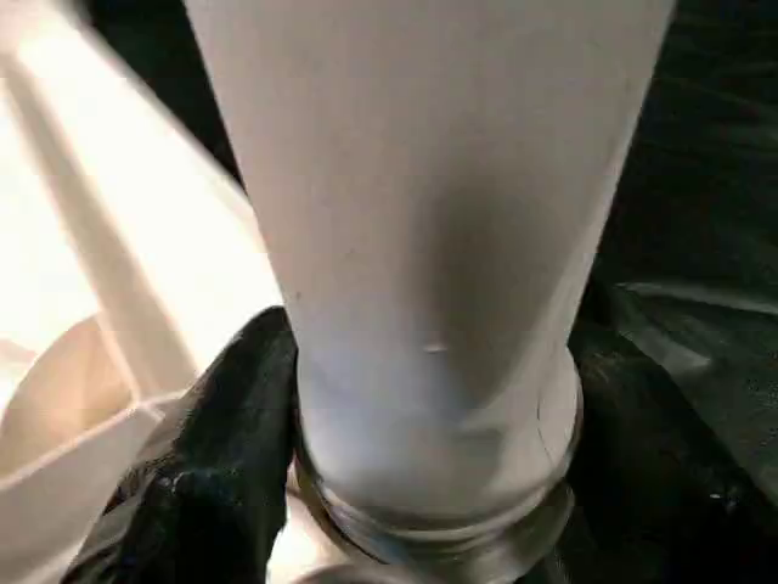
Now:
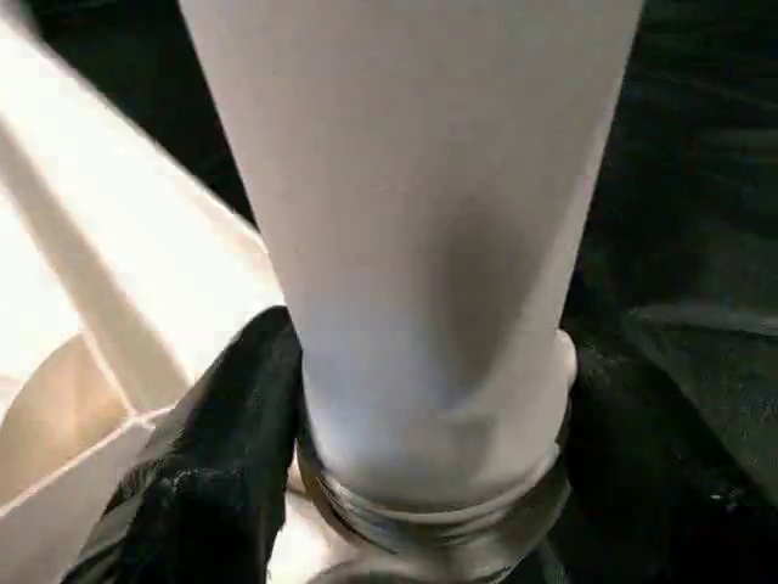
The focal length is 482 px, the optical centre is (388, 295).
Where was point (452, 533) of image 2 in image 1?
moved
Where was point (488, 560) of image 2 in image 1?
moved
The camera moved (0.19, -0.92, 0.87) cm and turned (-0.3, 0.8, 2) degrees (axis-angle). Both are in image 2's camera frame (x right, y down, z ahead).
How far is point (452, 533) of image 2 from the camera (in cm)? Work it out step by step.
In image 1: it moved, so can't triangulate
Estimated depth ≈ 8.2 cm
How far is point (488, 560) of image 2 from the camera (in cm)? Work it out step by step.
In image 1: it moved, so can't triangulate
Estimated depth ≈ 8.4 cm
